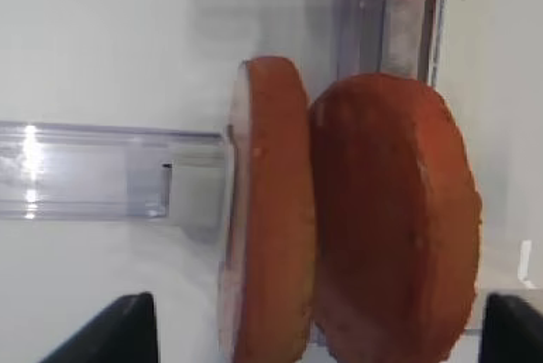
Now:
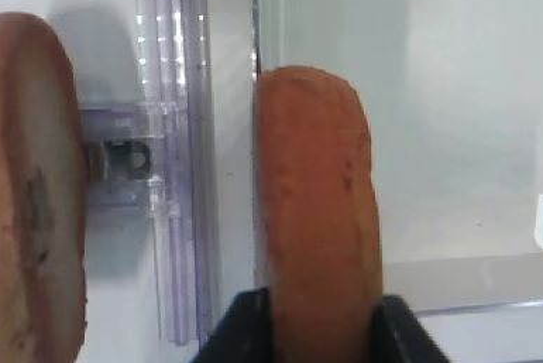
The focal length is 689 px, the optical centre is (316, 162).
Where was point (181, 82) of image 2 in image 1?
hidden
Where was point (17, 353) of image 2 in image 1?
[300, 321]
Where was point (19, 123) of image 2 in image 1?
[311, 142]
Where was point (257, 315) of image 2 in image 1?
on the gripper
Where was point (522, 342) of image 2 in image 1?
out of view
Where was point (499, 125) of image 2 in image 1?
out of view
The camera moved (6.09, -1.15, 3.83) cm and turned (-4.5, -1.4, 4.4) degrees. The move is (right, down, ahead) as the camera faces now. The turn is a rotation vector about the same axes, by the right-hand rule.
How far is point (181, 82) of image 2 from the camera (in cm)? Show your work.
Same point in image 1: hidden, so can't triangulate
Depth by eye ≈ 22.4 cm
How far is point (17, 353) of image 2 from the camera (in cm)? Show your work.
Same point in image 1: (300, 321)
Lens distortion: small
Corrected for the turn = (300, 321) rotated by (4.5, 1.4, -4.4) degrees = (327, 265)
Shift in x = 327 - 17 = 310 px
Pixels from centre = 327 - 316 = 11 px
Depth = (focal length * move right - pixels from centre * move ahead) / shift = (689 * 6.09 - 11 * 3.83) / 310 = (4196.01 - 42.13) / 310 = 4153.88 / 310 = 13.4 cm
